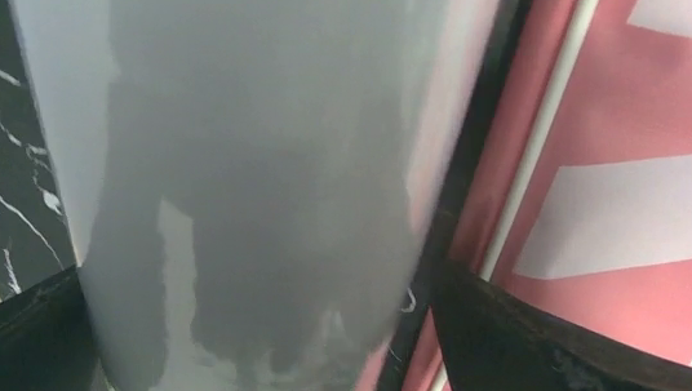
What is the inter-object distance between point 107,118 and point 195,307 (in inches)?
1.46

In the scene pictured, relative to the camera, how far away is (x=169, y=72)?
0.069 m

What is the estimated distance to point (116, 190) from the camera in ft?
0.274

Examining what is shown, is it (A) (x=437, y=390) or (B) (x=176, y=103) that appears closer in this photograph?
(B) (x=176, y=103)

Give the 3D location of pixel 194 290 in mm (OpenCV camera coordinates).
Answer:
(-26, 16, 93)

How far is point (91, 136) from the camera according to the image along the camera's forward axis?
79 millimetres

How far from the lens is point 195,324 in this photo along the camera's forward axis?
0.098 m

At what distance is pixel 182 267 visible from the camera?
90 millimetres

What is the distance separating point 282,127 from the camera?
0.075 meters

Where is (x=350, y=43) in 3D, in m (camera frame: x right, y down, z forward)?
(0.000, -0.019, 0.071)

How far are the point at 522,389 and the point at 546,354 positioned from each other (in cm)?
1.2

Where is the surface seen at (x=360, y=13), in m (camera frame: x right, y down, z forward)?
(0.002, -0.022, 0.069)

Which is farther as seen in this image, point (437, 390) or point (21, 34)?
point (437, 390)

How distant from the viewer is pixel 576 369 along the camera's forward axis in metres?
0.084

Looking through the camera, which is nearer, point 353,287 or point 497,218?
point 353,287

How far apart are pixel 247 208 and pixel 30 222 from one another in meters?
0.122

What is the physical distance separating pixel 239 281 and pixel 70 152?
0.112 feet

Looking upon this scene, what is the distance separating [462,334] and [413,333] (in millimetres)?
43

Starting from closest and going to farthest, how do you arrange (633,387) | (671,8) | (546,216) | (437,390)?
1. (633,387)
2. (671,8)
3. (546,216)
4. (437,390)

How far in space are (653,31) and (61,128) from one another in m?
0.100

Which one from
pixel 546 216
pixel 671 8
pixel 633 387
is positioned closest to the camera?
pixel 633 387

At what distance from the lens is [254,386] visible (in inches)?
4.33

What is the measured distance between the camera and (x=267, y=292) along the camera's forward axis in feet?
0.306
